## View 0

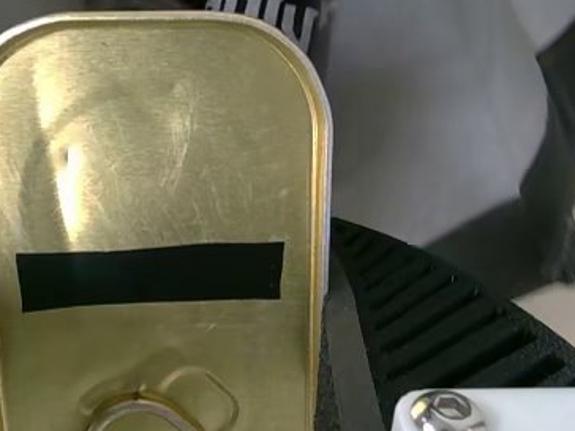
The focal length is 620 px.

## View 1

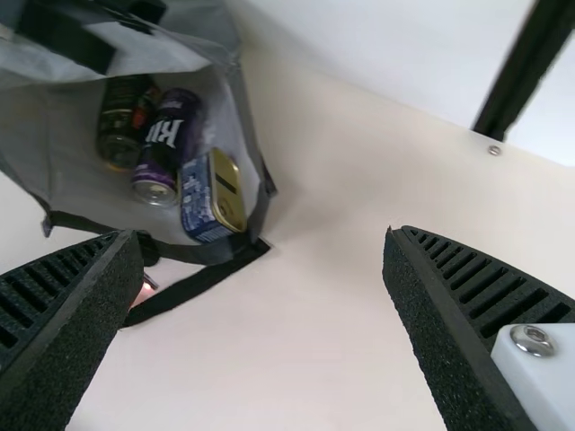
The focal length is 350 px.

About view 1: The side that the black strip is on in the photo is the right.
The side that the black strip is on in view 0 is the left.
